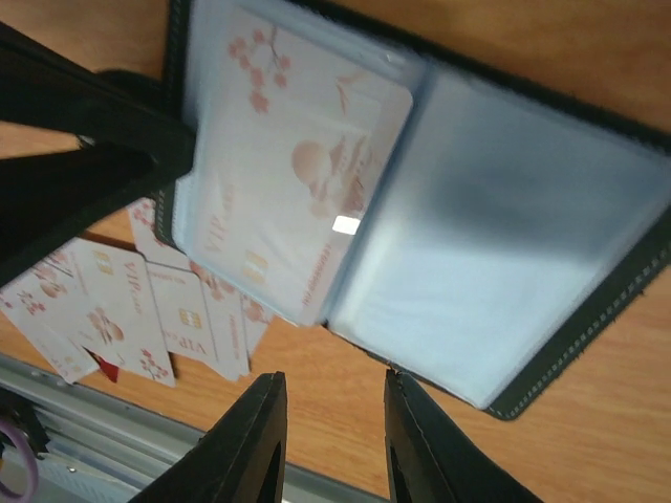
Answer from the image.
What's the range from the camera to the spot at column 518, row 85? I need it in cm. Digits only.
9.8

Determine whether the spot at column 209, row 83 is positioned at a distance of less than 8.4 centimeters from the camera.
nope

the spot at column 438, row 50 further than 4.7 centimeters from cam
yep

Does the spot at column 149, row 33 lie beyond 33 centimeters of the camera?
nope

